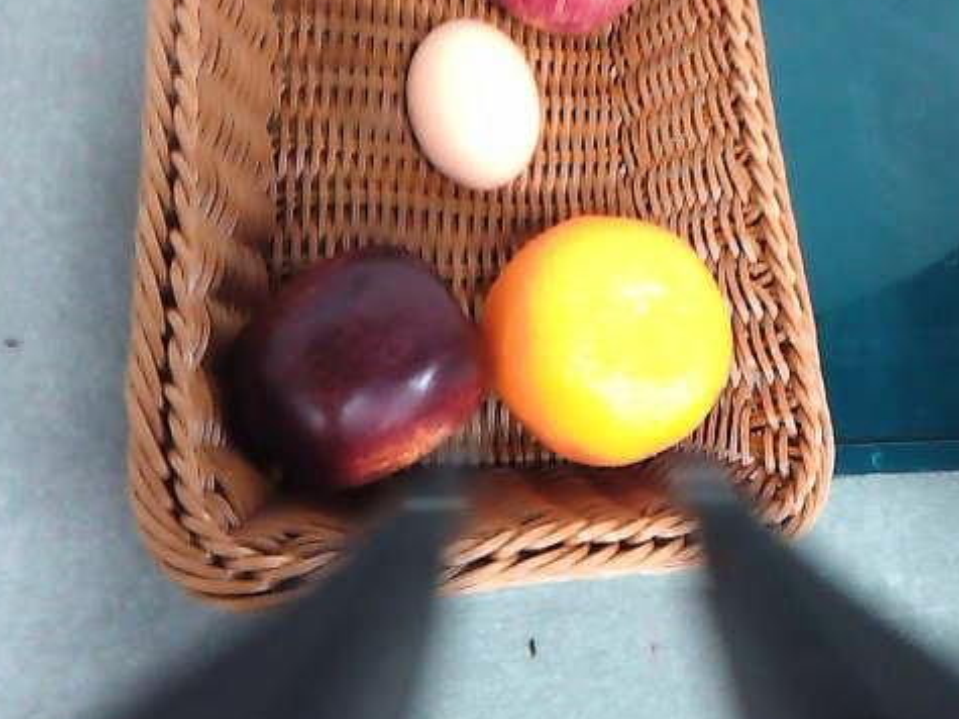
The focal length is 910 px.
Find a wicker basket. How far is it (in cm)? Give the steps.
Position in the image: (285, 162)
Endpoints: (142, 190), (786, 190)
Span in the image = 786 - 142 = 644 px
Actual span ~ 19.6 cm
Distance = focal length * actual span / span in the image = 910 * 19.6 / 644 = 27.7 cm
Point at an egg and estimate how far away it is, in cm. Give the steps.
Position in the image: (469, 87)
Endpoints: (473, 21), (473, 188)
Span in the image = 188 - 21 = 167 px
Actual span ~ 5.7 cm
Distance = focal length * actual span / span in the image = 910 * 5.7 / 167 = 31.1 cm
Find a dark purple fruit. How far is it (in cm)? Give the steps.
Position in the image: (358, 370)
Endpoints: (251, 448), (453, 297)
Span in the image = sqrt((453 - 251)**2 + (448 - 297)**2) = 252 px
Actual span ~ 6.6 cm
Distance = focal length * actual span / span in the image = 910 * 6.6 / 252 = 23.8 cm
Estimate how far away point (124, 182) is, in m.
0.294
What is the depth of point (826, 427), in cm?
28.8
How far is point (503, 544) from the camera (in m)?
0.237
